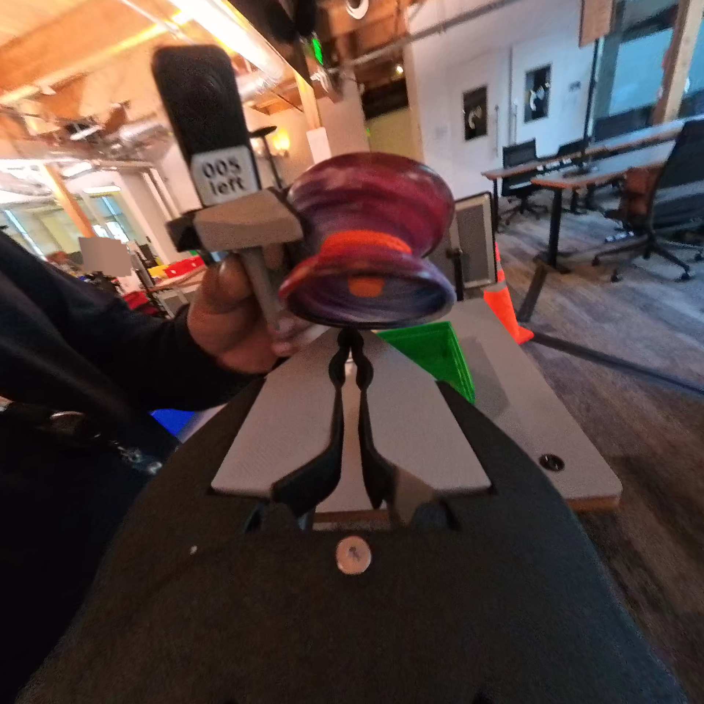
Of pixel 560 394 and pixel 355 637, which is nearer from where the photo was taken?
pixel 355 637

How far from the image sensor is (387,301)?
0.09 metres

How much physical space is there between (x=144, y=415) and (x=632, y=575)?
4.546 ft

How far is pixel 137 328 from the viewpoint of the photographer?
315mm

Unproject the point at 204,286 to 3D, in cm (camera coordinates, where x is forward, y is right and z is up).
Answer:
(17.1, -8.5, 3.8)

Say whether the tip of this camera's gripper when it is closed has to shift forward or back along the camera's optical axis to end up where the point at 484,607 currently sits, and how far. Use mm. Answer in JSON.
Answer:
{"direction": "back", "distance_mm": 109}

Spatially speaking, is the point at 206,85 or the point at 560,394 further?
the point at 560,394

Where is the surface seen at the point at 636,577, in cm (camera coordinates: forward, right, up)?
(90.4, 87.0, -69.1)

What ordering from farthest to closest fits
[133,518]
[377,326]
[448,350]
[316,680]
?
[448,350] → [377,326] → [133,518] → [316,680]

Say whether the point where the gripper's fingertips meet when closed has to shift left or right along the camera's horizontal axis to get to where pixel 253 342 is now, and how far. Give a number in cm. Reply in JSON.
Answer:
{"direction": "left", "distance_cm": 7.2}

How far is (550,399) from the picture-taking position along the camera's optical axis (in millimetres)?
601

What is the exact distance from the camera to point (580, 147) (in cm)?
351.1

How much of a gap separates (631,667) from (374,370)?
77 millimetres

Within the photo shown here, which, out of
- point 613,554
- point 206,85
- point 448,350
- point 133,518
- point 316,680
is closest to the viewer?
point 316,680

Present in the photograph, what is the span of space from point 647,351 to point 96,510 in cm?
234.1

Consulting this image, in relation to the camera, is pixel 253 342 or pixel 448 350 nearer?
pixel 253 342

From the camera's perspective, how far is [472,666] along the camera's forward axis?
0.04 metres

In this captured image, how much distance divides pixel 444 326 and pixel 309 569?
77.9cm

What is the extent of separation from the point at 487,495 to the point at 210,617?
5.4 centimetres

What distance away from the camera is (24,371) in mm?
206

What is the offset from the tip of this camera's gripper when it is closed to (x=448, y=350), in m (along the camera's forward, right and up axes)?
(0.645, 0.262, -0.011)

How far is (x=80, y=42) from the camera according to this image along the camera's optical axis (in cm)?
334.7

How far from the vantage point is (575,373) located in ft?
5.43

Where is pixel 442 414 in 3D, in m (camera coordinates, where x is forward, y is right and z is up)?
(0.083, 0.025, -0.018)

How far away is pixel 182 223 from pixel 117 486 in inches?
7.49

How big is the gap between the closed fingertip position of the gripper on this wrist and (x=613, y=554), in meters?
1.35

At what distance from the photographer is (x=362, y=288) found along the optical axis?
8.7cm
